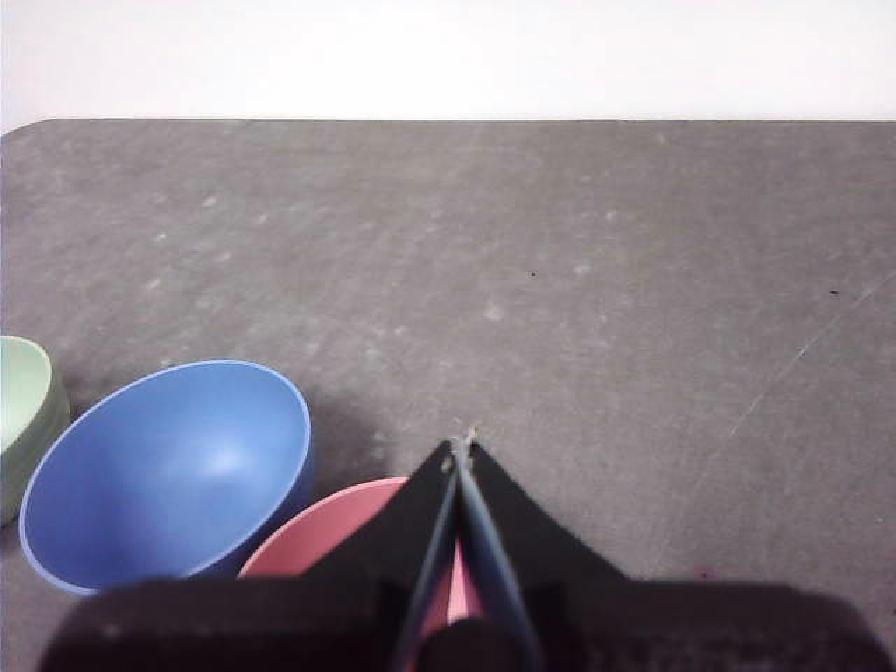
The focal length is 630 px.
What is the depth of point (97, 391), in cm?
48.0
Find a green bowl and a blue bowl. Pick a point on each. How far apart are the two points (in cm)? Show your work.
Green bowl: at (35, 416), depth ≈ 36.5 cm
Blue bowl: at (185, 468), depth ≈ 39.5 cm
Gap across the image ≈ 8.2 cm
Depth gap = 39.5 − 36.5 = 3.0 cm
Straight-line distance = √(gap across the image² + depth gap²) = √(8.2² + 3.0²) = 8.7 cm
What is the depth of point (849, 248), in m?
0.51
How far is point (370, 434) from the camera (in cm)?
42.1
